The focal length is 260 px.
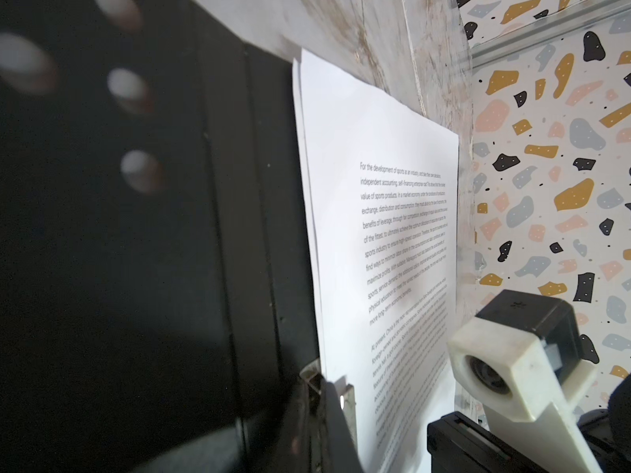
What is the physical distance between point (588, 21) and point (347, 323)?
67.1cm

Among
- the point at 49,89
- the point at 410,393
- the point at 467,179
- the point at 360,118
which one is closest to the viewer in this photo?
the point at 49,89

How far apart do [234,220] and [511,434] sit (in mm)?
168

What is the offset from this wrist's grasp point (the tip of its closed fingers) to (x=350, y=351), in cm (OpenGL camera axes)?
(1.6, 0.8, -2.2)

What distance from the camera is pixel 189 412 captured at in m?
0.060

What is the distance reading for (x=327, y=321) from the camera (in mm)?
101

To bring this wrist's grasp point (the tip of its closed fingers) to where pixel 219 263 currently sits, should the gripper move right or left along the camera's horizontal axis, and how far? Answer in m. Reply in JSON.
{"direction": "left", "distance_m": 0.024}

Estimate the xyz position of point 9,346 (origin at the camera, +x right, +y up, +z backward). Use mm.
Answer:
(-46, -15, -39)

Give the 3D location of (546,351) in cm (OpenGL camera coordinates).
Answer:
(8.7, -4.0, -9.6)

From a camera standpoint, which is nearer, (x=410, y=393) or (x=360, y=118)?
(x=360, y=118)

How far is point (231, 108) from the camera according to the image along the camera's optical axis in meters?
0.072

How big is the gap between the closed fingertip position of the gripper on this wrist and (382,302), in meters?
0.066

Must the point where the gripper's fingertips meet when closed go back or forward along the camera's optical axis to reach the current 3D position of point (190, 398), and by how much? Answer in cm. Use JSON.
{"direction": "back", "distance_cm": 3.2}

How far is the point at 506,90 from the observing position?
0.531 meters

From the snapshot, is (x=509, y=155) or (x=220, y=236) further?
(x=509, y=155)

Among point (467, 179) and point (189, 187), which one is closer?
point (189, 187)

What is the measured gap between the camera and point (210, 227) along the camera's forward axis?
6.6cm

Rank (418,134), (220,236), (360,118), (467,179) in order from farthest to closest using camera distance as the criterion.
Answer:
(467,179) → (418,134) → (360,118) → (220,236)

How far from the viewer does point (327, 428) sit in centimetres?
6.7

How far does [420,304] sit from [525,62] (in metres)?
0.569

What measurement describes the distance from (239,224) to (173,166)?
2.1 centimetres

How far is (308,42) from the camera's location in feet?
0.340

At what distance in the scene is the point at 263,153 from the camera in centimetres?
8.0

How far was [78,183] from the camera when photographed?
0.046 meters

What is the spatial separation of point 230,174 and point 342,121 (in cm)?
6.2

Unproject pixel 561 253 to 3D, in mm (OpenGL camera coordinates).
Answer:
(466, -31, -496)

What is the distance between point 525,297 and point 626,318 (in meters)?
0.572
